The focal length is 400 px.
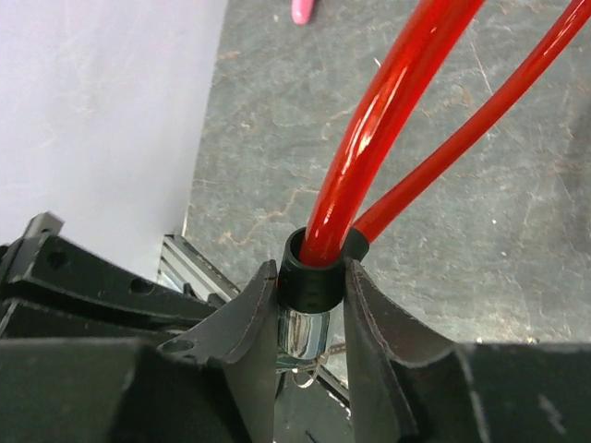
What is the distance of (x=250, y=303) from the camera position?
0.330 feet

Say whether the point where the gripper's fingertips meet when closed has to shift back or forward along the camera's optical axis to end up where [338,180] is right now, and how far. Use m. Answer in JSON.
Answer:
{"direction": "back", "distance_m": 0.035}

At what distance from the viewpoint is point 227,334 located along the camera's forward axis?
0.266 ft

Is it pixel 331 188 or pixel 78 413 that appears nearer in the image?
pixel 78 413

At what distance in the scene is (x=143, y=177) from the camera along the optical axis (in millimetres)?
721

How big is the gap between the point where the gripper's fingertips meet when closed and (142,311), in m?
0.073

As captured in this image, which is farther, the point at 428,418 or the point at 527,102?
the point at 527,102

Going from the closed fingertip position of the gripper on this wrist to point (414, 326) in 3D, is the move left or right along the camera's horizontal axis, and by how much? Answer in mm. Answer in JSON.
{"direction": "right", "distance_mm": 18}

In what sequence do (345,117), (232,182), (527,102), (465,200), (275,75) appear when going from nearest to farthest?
(527,102), (465,200), (345,117), (275,75), (232,182)

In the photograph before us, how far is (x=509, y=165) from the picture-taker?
0.299m

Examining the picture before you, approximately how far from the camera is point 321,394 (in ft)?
1.459

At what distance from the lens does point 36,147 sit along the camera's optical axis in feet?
2.005

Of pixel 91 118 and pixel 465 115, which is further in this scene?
pixel 91 118

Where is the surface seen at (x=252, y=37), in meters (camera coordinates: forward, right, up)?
(0.576, -0.061, 0.265)

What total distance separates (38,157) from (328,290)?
2.094ft

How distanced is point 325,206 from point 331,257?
1.8 cm

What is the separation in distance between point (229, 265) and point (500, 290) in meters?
0.399

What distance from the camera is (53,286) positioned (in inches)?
5.90

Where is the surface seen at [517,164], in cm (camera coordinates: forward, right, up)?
(29.4, 16.9, 4.3)

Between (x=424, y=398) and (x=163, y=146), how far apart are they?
29.04 inches

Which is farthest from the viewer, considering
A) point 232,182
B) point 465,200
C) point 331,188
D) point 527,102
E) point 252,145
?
point 232,182

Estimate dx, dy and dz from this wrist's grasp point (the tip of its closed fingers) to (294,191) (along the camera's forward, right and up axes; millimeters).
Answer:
(344, -8, 55)

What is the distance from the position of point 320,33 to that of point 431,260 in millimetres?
296

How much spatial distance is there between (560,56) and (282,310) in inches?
10.97

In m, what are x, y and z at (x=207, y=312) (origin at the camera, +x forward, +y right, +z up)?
(0.178, -0.039, -0.040)

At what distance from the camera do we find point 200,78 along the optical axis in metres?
0.720

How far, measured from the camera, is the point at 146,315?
0.166 metres
